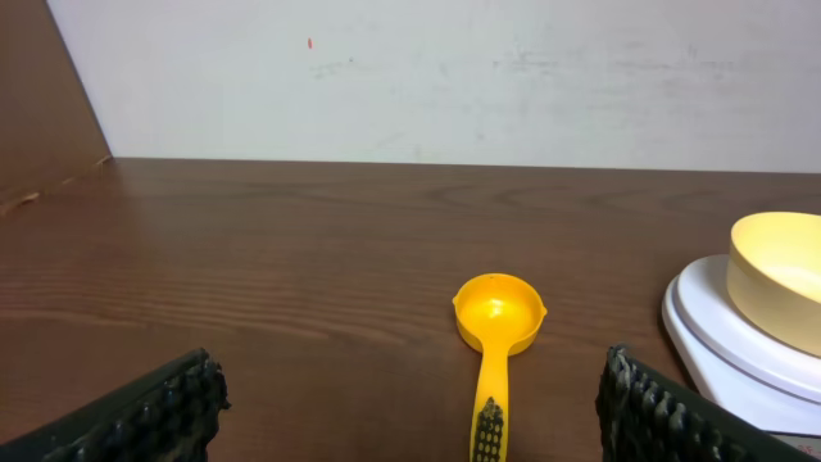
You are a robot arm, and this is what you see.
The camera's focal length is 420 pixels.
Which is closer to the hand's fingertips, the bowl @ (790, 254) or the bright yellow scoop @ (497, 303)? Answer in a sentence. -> The bright yellow scoop is nearer.
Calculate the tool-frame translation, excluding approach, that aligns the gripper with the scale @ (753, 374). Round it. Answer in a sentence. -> Move the gripper 21cm to the right and 12cm down.
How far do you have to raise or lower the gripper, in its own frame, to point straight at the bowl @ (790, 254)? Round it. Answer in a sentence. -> The up/down offset of the bowl @ (790, 254) from the tool axis, in the gripper frame, is 8cm down.
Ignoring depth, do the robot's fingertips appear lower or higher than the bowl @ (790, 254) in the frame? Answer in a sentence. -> In the frame, the robot's fingertips appear lower than the bowl @ (790, 254).
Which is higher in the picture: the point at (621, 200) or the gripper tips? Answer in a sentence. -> In the picture, the point at (621, 200) appears higher than the gripper tips.
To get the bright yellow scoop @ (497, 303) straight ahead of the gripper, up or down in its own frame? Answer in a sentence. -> Shift down.
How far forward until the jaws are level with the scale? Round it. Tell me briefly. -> Roughly 12cm.
